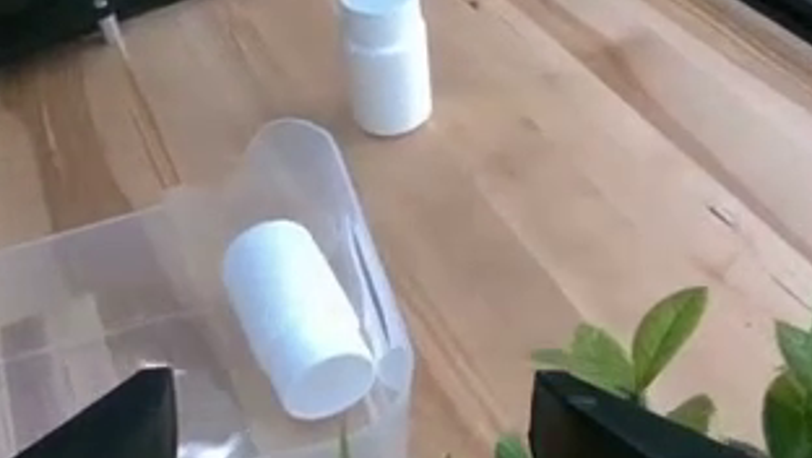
<question>What is the length of the smooth white plastic pill bottle at its widest or tallest, whichever is longer, in mm? Just the number.</question>
<answer>78</answer>
<question>Please work out how wide the smooth white plastic pill bottle is. (in mm) Just the number.</question>
<answer>40</answer>
